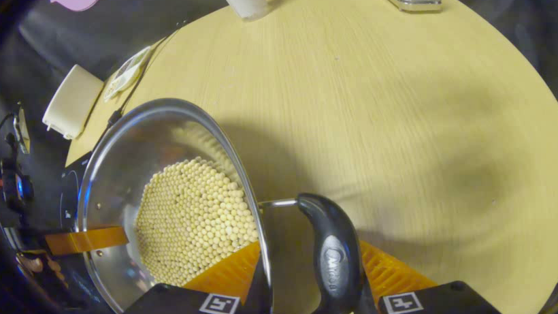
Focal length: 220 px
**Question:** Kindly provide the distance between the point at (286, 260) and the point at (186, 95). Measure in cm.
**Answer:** The distance of the point at (286, 260) from the point at (186, 95) is about 28.1 centimeters.

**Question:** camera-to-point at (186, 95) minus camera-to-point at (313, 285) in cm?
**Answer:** Along the optical axis, the point at (186, 95) is offset behind the point at (313, 285) by 14.8 centimeters.

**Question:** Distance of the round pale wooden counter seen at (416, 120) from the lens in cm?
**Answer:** The distance from the camera to the round pale wooden counter seen at (416, 120) comes out to 16.3 centimeters.

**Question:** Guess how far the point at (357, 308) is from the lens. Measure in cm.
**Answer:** The distance between the lens and the point at (357, 308) is 7.5 centimeters.

